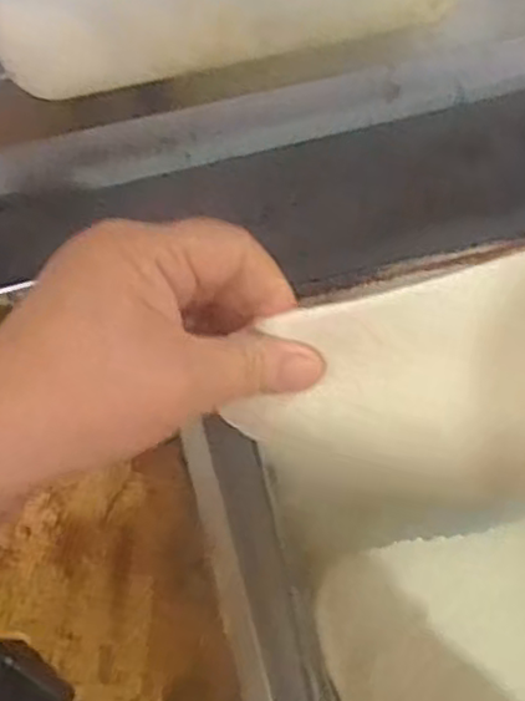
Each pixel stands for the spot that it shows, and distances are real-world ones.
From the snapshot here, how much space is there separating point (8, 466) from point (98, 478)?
0.27 meters

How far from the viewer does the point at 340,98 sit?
846 mm

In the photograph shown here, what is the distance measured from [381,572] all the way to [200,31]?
307 mm

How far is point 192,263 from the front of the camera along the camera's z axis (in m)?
0.27

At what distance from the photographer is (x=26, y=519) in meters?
0.48

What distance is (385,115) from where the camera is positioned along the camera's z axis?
2.815ft

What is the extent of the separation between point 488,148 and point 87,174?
40.0 centimetres

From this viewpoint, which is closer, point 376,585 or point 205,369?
point 205,369

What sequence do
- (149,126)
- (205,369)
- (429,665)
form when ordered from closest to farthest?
(205,369)
(429,665)
(149,126)

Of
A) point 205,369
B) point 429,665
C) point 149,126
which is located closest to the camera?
point 205,369

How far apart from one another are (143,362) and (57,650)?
29.2 cm

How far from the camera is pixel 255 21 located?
0.36 meters

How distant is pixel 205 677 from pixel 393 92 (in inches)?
24.56

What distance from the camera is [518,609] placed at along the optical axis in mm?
453

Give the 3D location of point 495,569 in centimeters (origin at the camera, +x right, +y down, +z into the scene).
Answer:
(14.2, 13.3, 46.8)

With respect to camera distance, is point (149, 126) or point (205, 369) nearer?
point (205, 369)

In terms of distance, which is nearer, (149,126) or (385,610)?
(385,610)

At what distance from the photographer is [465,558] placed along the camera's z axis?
47.4 cm

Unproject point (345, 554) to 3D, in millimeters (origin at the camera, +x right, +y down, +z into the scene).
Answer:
(51, 124, 476)

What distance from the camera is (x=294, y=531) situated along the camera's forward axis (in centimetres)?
48.0

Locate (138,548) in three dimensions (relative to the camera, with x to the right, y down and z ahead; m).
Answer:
(-0.071, 0.118, 0.478)

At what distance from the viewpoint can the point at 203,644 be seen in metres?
0.45
